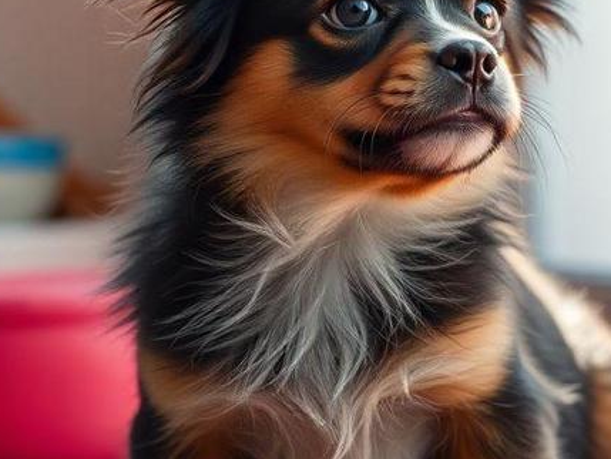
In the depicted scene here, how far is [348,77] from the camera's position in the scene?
1504mm

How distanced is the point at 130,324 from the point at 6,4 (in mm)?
2702

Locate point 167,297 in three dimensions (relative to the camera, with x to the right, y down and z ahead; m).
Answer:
(-0.13, 0.06, 1.61)

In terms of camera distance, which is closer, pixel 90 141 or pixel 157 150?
pixel 157 150

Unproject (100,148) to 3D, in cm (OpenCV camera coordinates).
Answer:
(-52, -21, 438)

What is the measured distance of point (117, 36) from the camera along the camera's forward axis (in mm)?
1968

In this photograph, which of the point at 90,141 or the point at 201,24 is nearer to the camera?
the point at 201,24

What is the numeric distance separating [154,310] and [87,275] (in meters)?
1.41

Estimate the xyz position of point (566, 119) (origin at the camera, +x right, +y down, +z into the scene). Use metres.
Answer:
(0.59, -0.25, 3.82)

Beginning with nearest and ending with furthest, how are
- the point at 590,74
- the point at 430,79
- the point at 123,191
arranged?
the point at 430,79
the point at 123,191
the point at 590,74

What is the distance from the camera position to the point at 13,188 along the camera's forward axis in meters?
3.64

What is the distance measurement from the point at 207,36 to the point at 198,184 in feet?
0.48

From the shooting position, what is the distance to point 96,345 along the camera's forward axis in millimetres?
2696

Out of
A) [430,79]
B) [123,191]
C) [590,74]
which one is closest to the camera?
[430,79]

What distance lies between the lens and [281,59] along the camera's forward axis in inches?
61.2

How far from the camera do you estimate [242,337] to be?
1.58m

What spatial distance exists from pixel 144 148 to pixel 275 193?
0.19 meters

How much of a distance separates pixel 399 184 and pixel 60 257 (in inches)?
83.7

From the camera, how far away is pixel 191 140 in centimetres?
164

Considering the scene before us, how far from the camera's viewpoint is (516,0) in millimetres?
1712

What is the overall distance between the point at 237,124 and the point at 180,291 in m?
0.17

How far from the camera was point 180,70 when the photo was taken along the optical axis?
1.63 m
